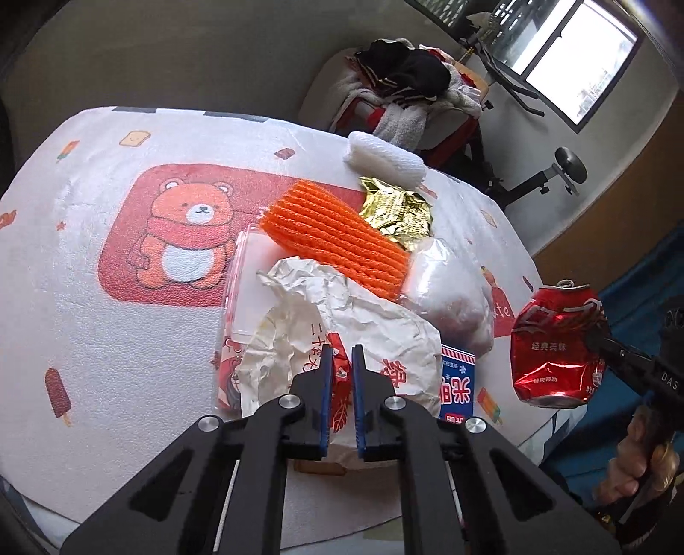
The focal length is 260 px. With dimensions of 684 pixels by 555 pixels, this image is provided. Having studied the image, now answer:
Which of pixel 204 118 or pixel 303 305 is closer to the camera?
pixel 303 305

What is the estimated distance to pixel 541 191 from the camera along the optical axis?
93.9cm

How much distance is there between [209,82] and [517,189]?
1439 millimetres

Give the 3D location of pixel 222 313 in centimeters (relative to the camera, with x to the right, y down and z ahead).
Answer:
(-8.7, 2.2, 17.9)

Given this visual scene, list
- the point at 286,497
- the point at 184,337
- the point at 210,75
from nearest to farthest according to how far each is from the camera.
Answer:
1. the point at 286,497
2. the point at 184,337
3. the point at 210,75

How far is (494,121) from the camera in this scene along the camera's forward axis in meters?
1.149

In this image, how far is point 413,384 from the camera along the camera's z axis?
0.122 metres

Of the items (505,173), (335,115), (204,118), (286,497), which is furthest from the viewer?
(505,173)

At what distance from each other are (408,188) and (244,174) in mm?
235

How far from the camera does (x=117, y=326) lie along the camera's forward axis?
13.7 centimetres

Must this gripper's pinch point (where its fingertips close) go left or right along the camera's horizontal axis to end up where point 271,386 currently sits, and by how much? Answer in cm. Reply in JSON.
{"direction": "left", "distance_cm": 3.5}

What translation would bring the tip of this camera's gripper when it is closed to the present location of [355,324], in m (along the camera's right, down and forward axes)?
(0.008, -0.014, 0.002)

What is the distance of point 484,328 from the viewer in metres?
0.203

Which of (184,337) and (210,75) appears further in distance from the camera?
(210,75)

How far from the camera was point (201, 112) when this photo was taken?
315 mm

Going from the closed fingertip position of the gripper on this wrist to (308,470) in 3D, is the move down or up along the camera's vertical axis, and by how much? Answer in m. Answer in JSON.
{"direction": "down", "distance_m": 0.089}

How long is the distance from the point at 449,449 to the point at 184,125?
17.32 inches

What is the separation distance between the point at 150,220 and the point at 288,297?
0.167 meters

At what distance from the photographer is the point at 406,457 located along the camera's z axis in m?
0.056

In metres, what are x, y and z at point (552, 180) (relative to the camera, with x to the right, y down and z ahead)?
(1.140, -0.556, 0.989)

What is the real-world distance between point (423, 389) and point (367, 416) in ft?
0.191

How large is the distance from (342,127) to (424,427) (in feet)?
3.580

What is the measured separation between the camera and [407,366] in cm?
12.7

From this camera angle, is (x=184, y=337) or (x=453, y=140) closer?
(x=184, y=337)

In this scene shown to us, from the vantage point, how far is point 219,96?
751 millimetres

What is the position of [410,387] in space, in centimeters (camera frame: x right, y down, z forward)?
(3.5, 5.1, 12.1)

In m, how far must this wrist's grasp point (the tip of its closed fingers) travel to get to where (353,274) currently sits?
0.067
